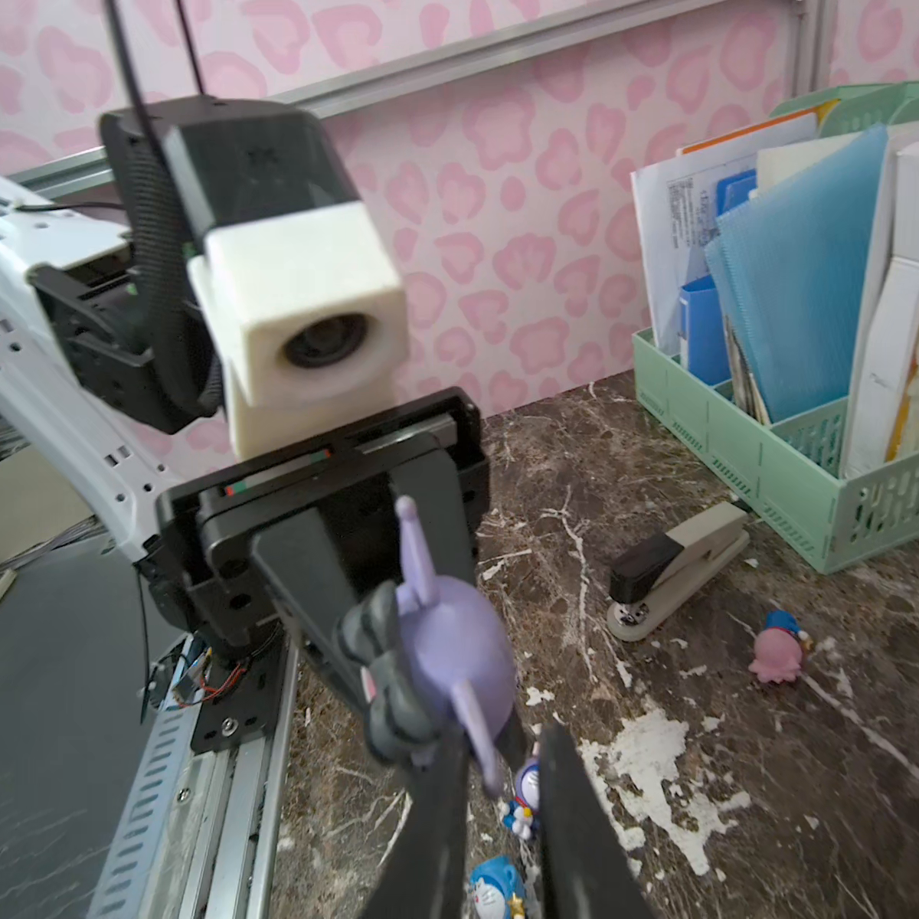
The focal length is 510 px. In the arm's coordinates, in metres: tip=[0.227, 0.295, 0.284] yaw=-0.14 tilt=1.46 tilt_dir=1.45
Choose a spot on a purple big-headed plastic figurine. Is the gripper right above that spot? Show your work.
Purple big-headed plastic figurine: pixel (452, 645)
Going straight down, the gripper lands at: (504, 763)
Gap right in the image: about -0.009 m
Gap up in the image: about 0.018 m
Image right, in the arm's axes = (cos(yaw), sin(yaw)) = (cos(-0.14), sin(-0.14)) = (0.990, -0.140)
Image up, in the arm's axes = (-sin(yaw), cos(yaw)) = (0.140, 0.990)
Move = gap right * image right + gap up * image up = -0.009 * (0.990, -0.140) + 0.018 * (0.140, 0.990) = (-0.006, 0.019) m
Goal = tip + move = (0.227, 0.295) + (-0.006, 0.019) = (0.221, 0.314) m
Length of the move = sqrt((-0.006)^2 + 0.019^2) = 0.01992 m
Lined up (within 0.02 m)? 0.01992 < 0.02, so yes
